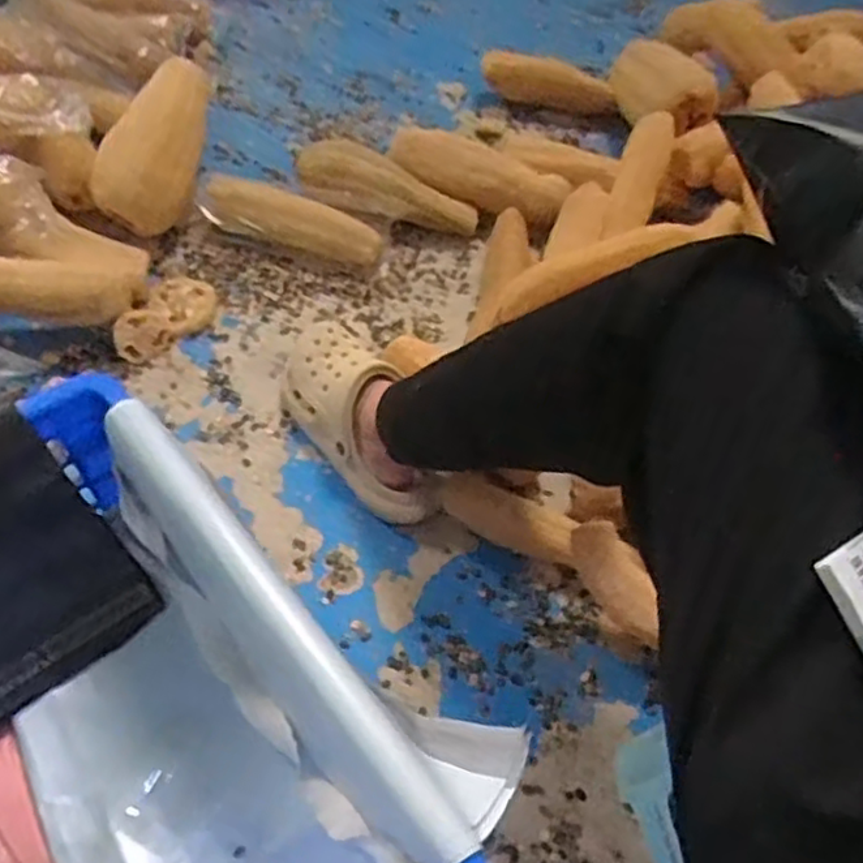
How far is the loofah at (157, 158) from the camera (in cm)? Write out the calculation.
Endpoints: (183, 57), (137, 237)
Actual size ≈ 24.1 cm
Size in the image = √((183 - 137)² + (237 - 57)²) = 186 px
Focal length ≈ 790 px
Distance from the camera = focal length · actual size / size in the image = 790 · 24.1 / 186 = 102.4 cm
